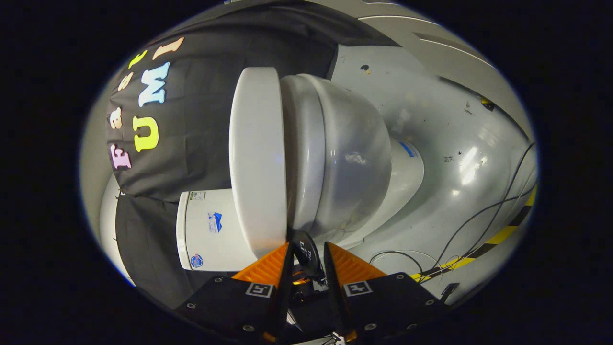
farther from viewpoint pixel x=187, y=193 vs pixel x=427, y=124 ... Pixel x=187, y=193
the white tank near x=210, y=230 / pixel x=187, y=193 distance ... 0.19 m
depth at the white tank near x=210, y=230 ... 0.38 m
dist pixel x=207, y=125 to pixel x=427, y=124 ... 1.06 m
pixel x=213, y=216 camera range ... 0.42 m
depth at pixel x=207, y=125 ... 0.76 m
